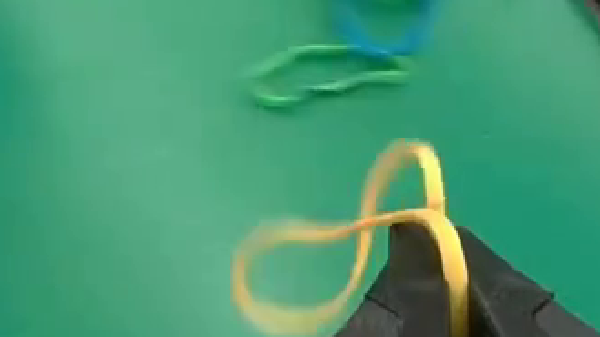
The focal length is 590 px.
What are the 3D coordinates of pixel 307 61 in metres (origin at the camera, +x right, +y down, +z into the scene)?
(0.004, -0.051, 0.284)

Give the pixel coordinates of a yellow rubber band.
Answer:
(341,246)

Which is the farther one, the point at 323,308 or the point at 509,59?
the point at 509,59

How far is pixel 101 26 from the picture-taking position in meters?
0.269

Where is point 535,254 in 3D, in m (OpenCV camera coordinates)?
(0.108, 0.039, 0.261)

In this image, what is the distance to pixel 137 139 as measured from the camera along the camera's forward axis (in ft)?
0.818

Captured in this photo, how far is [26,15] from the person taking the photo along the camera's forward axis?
264mm

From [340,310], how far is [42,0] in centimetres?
18.2

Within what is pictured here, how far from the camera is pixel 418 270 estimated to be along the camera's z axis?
0.275 feet

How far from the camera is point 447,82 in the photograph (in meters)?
0.296

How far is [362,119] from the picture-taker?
0.903ft

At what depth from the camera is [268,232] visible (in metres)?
0.242

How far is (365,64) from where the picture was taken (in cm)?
28.9

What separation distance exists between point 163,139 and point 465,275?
189 millimetres

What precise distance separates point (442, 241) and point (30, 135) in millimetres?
194

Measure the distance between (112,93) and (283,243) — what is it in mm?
94

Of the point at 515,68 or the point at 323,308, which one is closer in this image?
the point at 323,308

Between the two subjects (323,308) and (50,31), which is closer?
(323,308)
